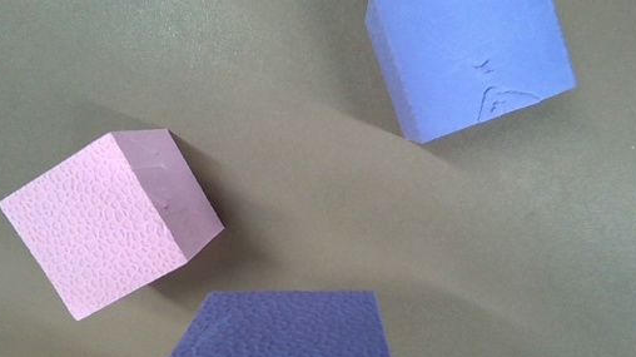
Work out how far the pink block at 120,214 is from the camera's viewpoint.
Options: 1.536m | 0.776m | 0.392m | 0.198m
0.198m
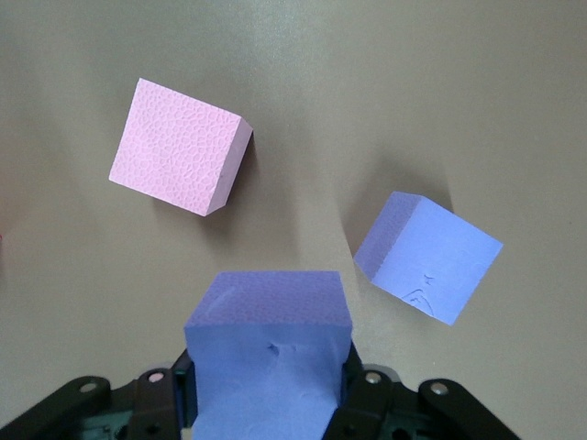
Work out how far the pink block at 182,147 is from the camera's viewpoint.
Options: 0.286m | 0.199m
0.199m
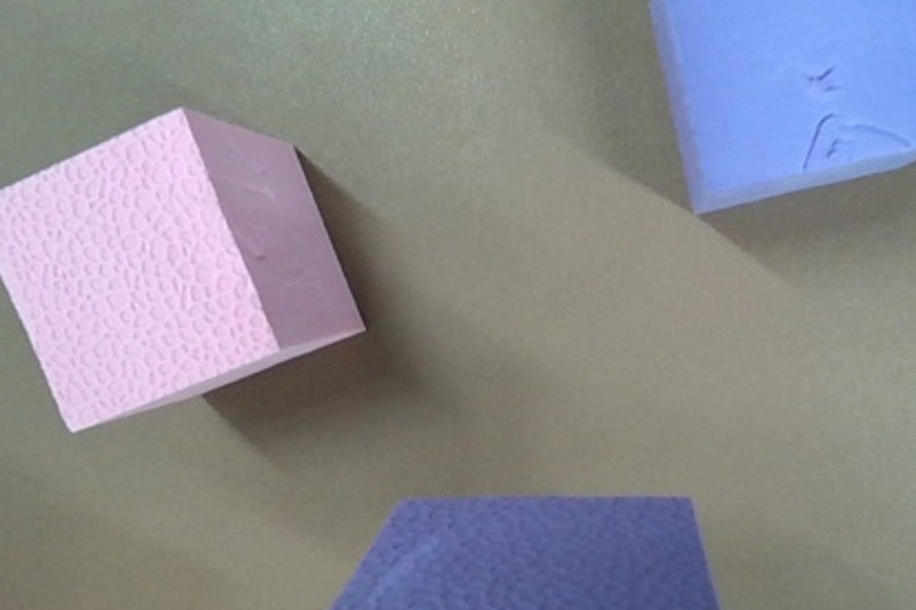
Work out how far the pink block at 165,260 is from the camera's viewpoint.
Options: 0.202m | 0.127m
0.202m
